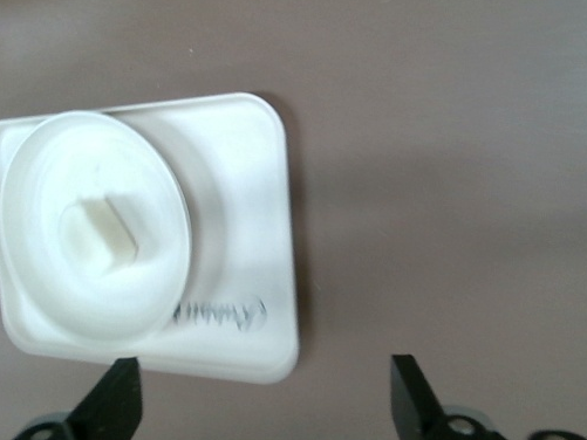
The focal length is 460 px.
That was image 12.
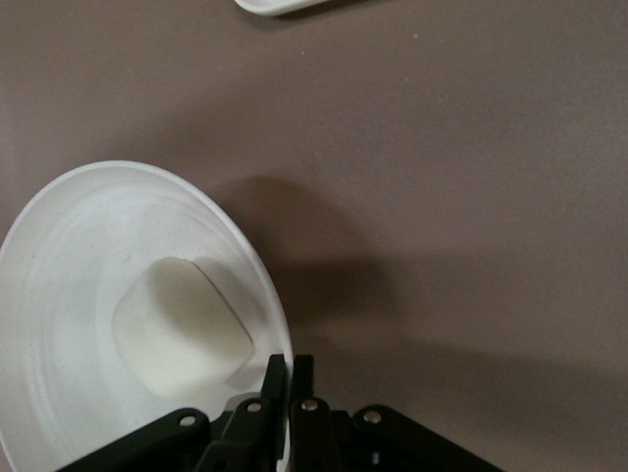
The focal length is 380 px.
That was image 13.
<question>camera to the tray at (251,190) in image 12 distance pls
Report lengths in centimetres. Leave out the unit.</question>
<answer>34.5</answer>
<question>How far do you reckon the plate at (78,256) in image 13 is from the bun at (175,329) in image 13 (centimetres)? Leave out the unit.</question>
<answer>7.2</answer>
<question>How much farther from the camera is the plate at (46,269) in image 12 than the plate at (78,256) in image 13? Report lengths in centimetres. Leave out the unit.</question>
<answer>22.5</answer>
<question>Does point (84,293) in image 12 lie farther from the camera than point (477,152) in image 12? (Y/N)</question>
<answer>Y</answer>
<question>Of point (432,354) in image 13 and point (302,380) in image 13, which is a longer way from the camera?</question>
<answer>point (432,354) in image 13</answer>
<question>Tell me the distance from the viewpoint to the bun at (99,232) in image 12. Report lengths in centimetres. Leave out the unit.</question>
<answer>36.5</answer>
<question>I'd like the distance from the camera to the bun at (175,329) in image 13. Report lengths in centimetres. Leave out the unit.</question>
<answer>19.2</answer>
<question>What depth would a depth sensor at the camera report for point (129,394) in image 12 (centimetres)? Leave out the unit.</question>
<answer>14.2</answer>
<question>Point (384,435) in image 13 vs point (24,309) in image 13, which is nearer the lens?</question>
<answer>point (384,435) in image 13</answer>
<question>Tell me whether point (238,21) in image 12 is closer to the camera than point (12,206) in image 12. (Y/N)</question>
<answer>Y</answer>
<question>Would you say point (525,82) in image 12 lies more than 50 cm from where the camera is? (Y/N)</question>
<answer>N</answer>
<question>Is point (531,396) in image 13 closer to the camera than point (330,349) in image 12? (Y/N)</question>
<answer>Y</answer>
